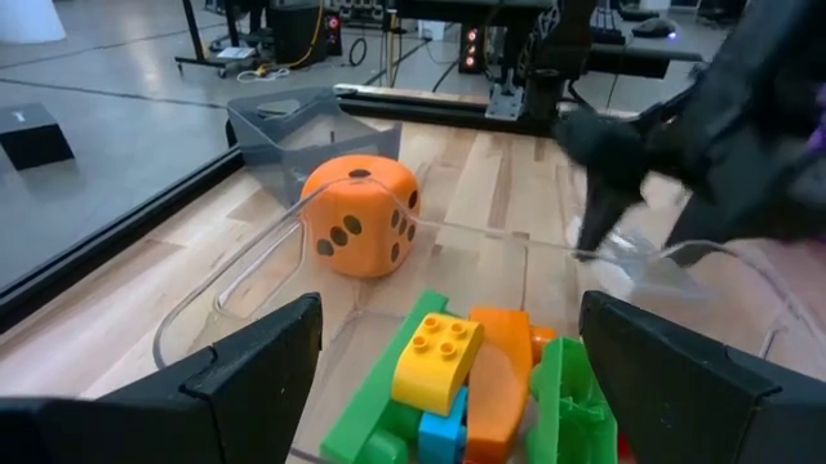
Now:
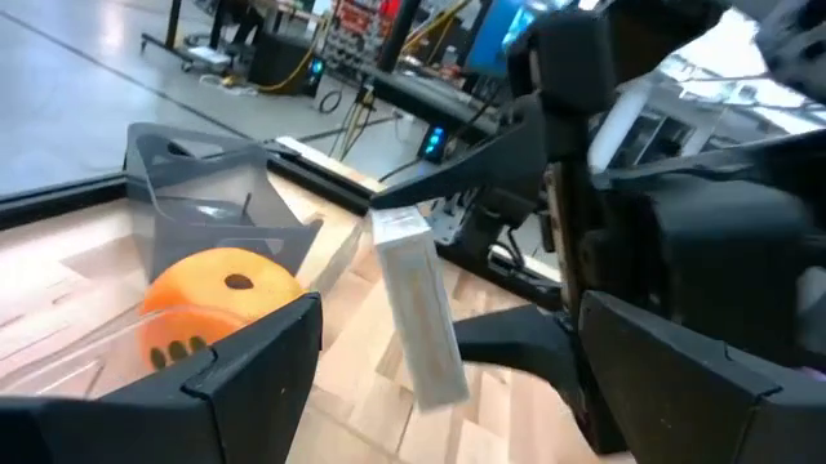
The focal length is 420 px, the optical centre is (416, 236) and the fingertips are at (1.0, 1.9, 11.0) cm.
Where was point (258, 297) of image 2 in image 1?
[378, 177]
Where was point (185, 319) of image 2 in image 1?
[337, 202]
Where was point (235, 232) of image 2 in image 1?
[338, 148]
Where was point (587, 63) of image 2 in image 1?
out of view
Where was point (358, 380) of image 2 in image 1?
[477, 237]
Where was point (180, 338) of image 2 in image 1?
[337, 222]
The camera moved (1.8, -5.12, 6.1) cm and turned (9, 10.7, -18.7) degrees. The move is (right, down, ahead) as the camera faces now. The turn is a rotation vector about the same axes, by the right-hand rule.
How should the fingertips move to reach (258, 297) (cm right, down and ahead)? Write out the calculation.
Match in image 1: (378, 177)
Lens distortion: small
With the camera's turn undone = (378, 177) rotated by (-9, -10.7, 18.7) degrees = (310, 219)
Parallax in y = 219 - 297 = -78 px
Pixels from centre = 219 - 236 = -17 px
Depth = (focal length · move down - pixels from centre · move ahead) / parallax = (420 · (-5.12) - (-17) · 6.1) / (-78) = (-2150.4 - (-103.7)) / (-78) = -2046.7 / (-78) = 26.2 cm
Right of the camera = (x - centre x) · depth / focal length = (258 - 416) · 26.2 / 420 = -9.9 cm
Down from the camera = (y - centre y) · depth / focal length = (297 - 236) · 26.2 / 420 = 3.8 cm
From the fingertips = (right, down, depth) - fingertips = (-9.9, 3.8, 26.2) - (1.0, 1.9, 11.0) = (-10.9, 1.9, 15.2) cm
Between the fingers? no
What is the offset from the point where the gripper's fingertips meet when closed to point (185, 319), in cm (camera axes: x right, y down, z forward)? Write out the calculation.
Match in image 1: (337, 202)
Lens distortion: small
With the camera's turn undone = (337, 202) rotated by (-9, -10.7, 18.7) degrees = (259, 229)
Parallax in y = 229 - 319 = -90 px
Pixels from centre = 229 - 236 = -7 px
Depth = (focal length · move down - pixels from centre · move ahead) / parallax = (420 · (-5.12) - (-7) · 6.1) / (-90) = (-2150.4 - (-42.7)) / (-90) = -2107.7 / (-90) = 23.4 cm
Right of the camera = (x - centre x) · depth / focal length = (185 - 416) · 23.4 / 420 = -12.9 cm
Down from the camera = (y - centre y) · depth / focal length = (319 - 236) · 23.4 / 420 = 4.6 cm
From the fingertips = (right, down, depth) - fingertips = (-12.9, 4.6, 23.4) - (1.0, 1.9, 11.0) = (-13.9, 2.7, 12.4) cm
Between the fingers? no
